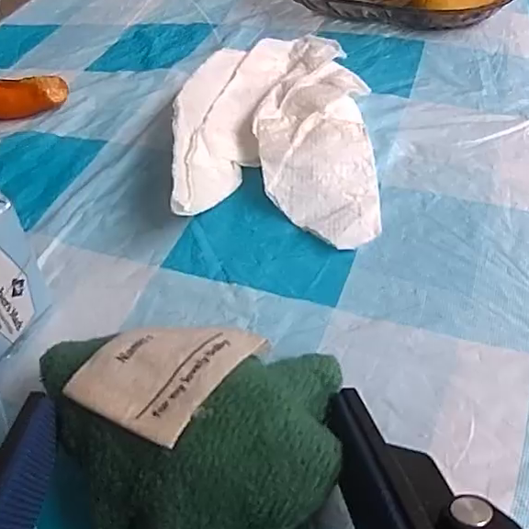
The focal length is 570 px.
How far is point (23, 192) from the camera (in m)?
0.209
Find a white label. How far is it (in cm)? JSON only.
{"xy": [143, 380], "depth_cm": 11.0}
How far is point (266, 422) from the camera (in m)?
0.097
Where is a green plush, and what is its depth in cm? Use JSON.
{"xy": [255, 463], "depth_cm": 9.2}
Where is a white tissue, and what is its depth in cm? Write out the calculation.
Position in the image: (275, 106)
Endpoints: (174, 142), (368, 142)
Apparent size = 368 - 174 = 194 px
Real size ~ 6.3 cm
Distance = focal length * real size / apparent size = 570 * 6.3 / 194 = 18.5 cm
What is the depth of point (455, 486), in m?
0.104
